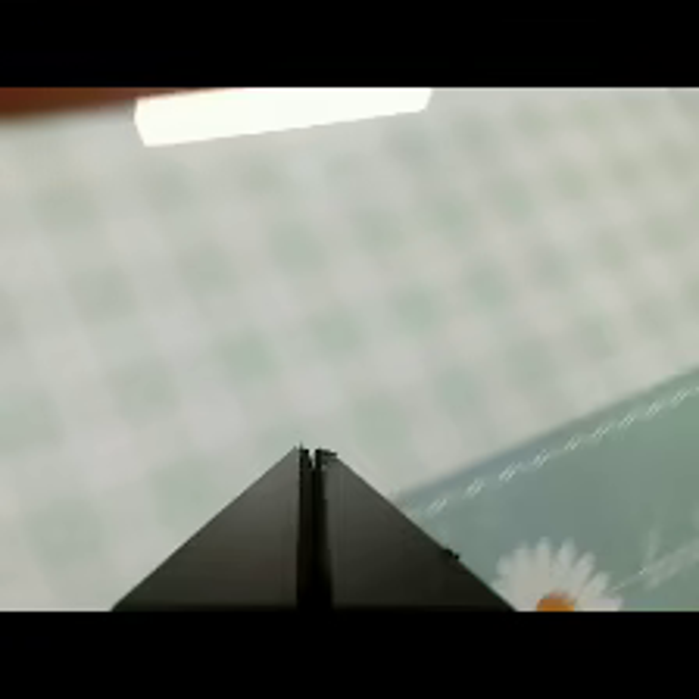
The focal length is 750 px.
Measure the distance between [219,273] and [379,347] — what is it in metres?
0.134

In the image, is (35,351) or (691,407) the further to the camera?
(691,407)

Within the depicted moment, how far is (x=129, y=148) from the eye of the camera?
565mm

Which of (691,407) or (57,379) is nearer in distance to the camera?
(57,379)

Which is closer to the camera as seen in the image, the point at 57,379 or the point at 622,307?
the point at 57,379

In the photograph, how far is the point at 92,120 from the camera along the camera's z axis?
0.560 m

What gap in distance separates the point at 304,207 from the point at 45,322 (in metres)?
0.221

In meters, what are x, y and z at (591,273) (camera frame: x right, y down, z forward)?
(0.241, -0.081, 0.680)

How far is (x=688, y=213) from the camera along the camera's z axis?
74.4cm

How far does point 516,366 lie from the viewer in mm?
613

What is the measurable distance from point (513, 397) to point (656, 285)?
21.2cm

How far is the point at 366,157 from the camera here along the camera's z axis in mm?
643

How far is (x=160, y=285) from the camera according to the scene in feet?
1.762

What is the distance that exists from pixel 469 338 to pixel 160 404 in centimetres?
25.5

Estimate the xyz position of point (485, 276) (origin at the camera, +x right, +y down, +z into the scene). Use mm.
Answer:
(136, -73, 639)

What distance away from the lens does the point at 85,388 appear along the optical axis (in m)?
0.493

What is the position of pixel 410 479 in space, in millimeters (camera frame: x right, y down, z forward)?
(61, 85, 544)

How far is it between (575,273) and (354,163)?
222 millimetres

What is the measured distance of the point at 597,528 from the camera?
1.896 feet

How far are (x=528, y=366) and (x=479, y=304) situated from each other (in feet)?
0.216

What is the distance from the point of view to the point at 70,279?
1.691 feet
